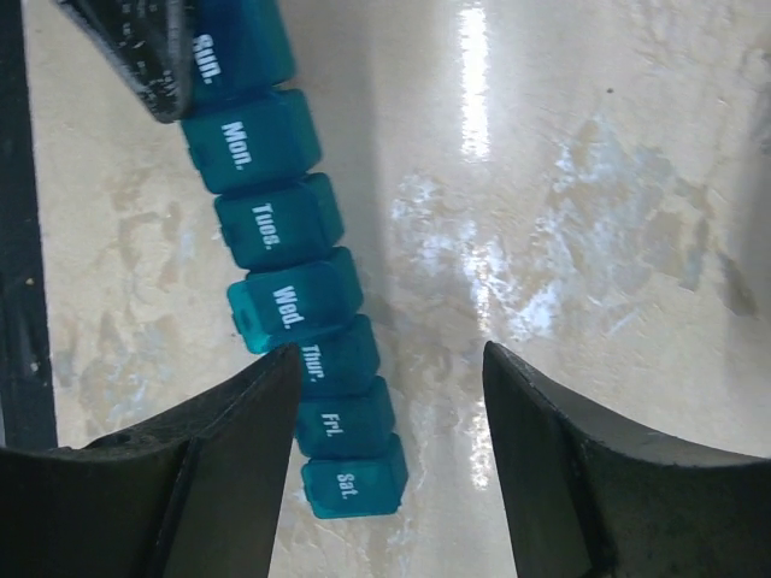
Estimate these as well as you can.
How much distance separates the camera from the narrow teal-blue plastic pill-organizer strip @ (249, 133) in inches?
6.1

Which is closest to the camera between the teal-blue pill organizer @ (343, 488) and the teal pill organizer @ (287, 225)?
teal pill organizer

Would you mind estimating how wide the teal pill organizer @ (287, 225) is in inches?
1.1

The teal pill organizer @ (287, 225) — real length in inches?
1.7

